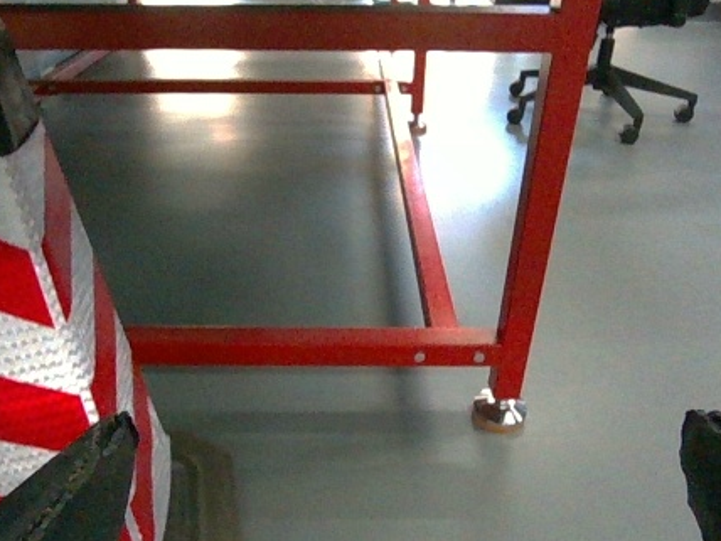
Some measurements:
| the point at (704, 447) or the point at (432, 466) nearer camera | the point at (704, 447) |
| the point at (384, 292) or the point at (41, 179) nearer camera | the point at (41, 179) |
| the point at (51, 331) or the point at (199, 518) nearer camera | the point at (51, 331) |
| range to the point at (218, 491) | 83.9 centimetres |
